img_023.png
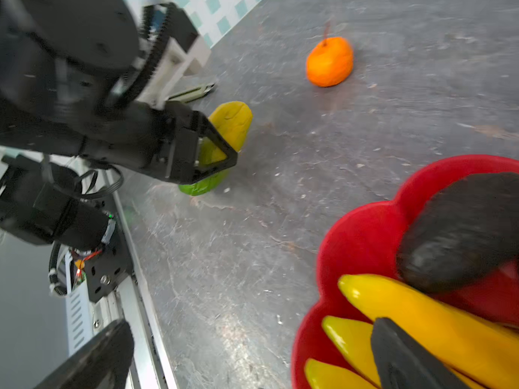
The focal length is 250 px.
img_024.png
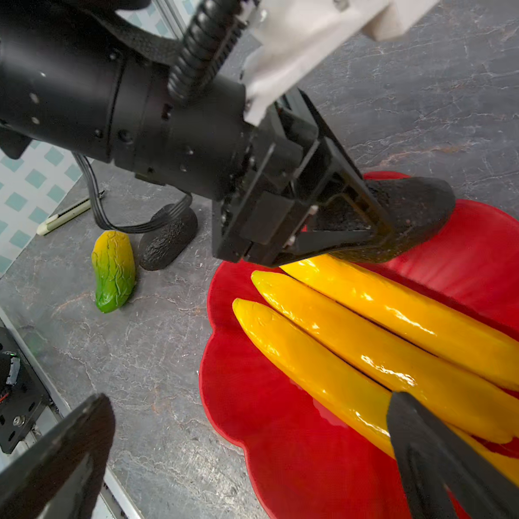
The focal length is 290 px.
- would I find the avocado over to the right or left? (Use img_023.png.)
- right
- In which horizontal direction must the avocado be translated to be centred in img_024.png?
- right
